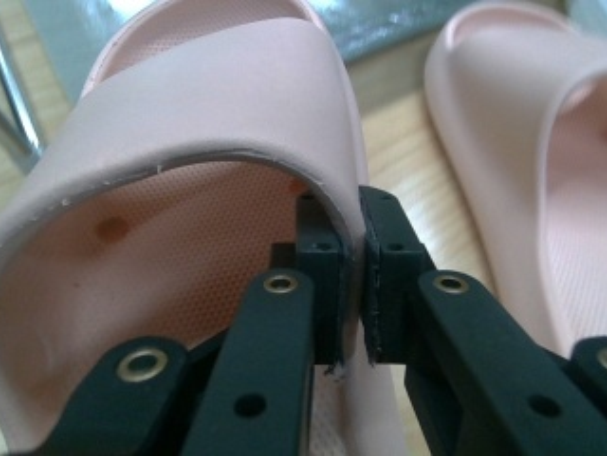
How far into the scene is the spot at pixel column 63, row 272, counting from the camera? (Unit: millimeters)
About 117 millimeters.
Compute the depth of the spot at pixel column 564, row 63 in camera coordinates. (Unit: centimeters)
About 15.4 centimeters.
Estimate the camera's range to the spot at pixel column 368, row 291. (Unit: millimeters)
About 87 millimeters.
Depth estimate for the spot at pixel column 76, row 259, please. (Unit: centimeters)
About 12.3 centimeters.
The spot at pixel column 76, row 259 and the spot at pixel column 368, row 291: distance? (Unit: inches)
About 3.5 inches.
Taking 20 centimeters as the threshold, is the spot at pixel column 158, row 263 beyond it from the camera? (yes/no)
No.
